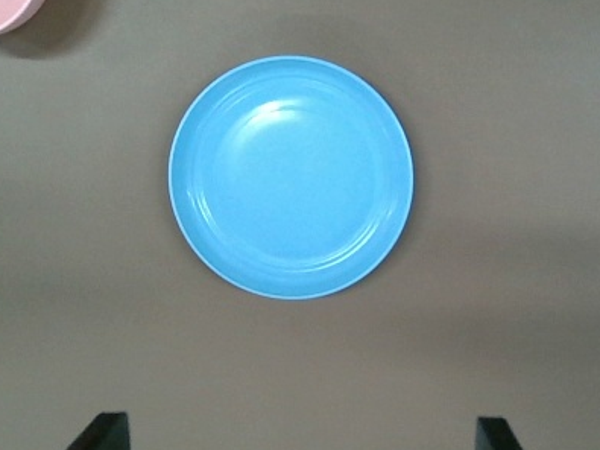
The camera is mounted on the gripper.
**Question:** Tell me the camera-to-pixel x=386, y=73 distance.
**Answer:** The camera sees pixel x=386, y=73 at a depth of 48.0 cm.

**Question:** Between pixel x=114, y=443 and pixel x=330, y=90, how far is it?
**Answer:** Measured point to point, pixel x=330, y=90 and pixel x=114, y=443 are 37.7 cm apart.

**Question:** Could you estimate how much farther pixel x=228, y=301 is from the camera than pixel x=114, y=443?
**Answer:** The camera's distance to pixel x=228, y=301 is greater than its distance to pixel x=114, y=443 by 38.2 cm.

